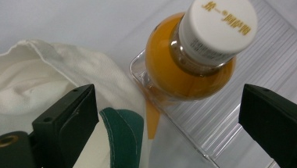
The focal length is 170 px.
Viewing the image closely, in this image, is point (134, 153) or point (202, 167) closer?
point (134, 153)

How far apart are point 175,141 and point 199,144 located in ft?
0.11

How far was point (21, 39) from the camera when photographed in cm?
22.9

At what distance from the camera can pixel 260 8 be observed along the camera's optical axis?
0.852 feet

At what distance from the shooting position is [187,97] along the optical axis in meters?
0.10

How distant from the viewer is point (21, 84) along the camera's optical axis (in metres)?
0.15

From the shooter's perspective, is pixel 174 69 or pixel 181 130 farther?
pixel 181 130

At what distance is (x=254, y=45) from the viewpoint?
248mm

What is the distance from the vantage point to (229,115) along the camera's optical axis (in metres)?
0.23

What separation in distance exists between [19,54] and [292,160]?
173mm

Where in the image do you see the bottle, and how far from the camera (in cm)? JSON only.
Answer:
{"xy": [196, 54], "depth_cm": 7.3}

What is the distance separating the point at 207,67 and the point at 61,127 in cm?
6.8

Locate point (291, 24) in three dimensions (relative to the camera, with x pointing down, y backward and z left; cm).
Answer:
(-9.4, -26.0, -22.6)

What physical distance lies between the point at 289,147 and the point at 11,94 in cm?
18.3

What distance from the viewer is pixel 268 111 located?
7.4 centimetres

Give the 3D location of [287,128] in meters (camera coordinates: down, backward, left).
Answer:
(0.017, -0.065, -0.054)

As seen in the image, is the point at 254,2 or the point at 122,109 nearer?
the point at 122,109

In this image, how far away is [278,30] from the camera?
256mm

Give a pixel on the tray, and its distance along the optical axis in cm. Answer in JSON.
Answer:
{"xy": [267, 54], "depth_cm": 24.8}
